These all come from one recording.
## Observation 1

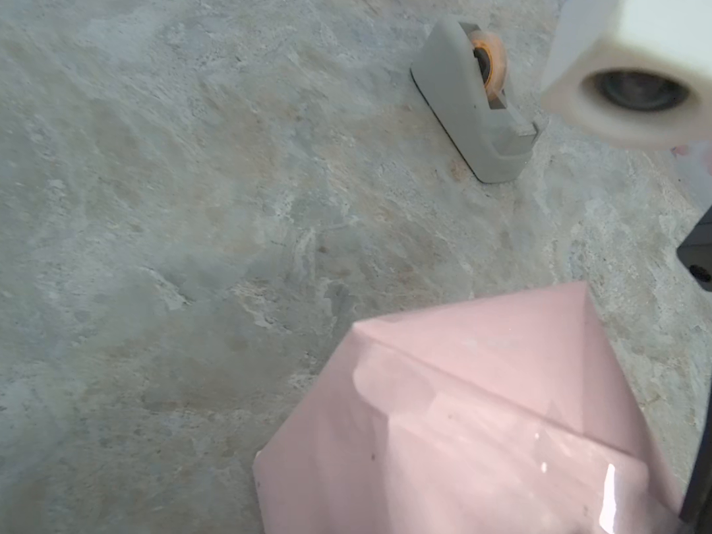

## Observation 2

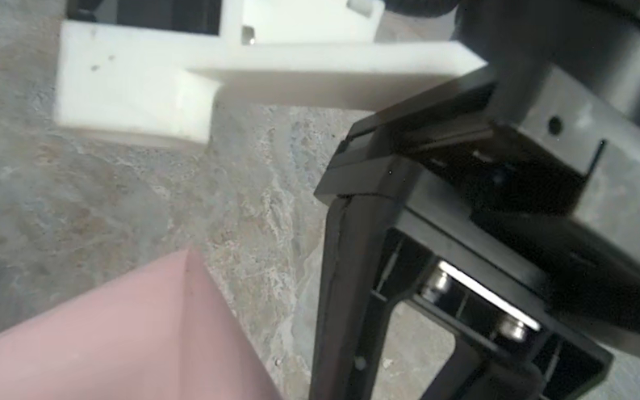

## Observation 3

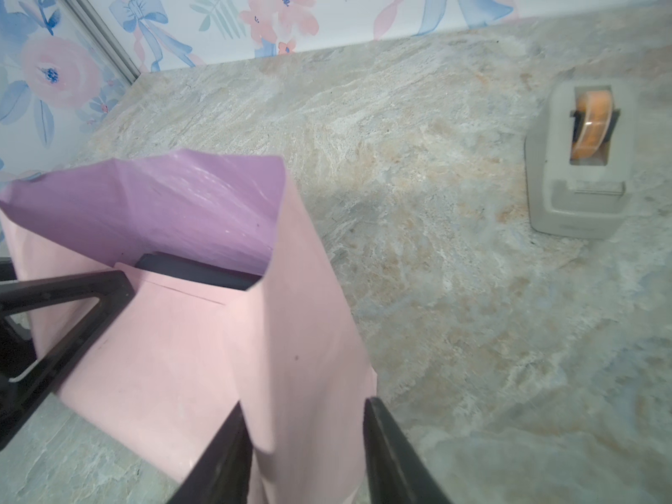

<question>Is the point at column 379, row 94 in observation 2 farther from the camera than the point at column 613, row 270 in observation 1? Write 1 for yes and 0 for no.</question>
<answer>0</answer>
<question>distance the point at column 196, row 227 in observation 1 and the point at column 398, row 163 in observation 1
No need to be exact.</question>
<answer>approximately 14 centimeters</answer>
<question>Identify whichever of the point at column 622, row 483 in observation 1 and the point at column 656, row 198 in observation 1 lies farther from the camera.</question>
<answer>the point at column 656, row 198 in observation 1</answer>
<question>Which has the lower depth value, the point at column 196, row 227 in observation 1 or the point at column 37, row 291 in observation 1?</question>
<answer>the point at column 37, row 291 in observation 1</answer>
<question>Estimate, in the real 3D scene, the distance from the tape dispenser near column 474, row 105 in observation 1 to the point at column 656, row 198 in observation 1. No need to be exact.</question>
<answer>approximately 27 centimeters</answer>
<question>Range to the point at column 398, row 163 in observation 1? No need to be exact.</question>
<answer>approximately 33 centimeters</answer>
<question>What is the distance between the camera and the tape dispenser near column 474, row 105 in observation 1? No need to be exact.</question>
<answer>approximately 34 centimeters</answer>
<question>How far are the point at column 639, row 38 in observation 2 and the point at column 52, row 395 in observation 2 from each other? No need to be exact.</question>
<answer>approximately 15 centimeters</answer>
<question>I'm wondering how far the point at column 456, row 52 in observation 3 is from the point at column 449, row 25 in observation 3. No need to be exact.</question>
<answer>approximately 8 centimeters</answer>
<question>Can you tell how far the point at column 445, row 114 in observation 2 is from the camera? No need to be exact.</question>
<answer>approximately 12 centimeters</answer>
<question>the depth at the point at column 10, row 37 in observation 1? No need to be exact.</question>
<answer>approximately 27 centimeters</answer>
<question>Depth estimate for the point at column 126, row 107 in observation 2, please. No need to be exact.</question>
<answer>approximately 11 centimeters</answer>
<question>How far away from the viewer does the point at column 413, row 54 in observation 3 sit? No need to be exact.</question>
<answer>approximately 41 centimeters</answer>
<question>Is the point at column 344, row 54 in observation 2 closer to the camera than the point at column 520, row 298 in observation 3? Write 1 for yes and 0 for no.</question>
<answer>1</answer>
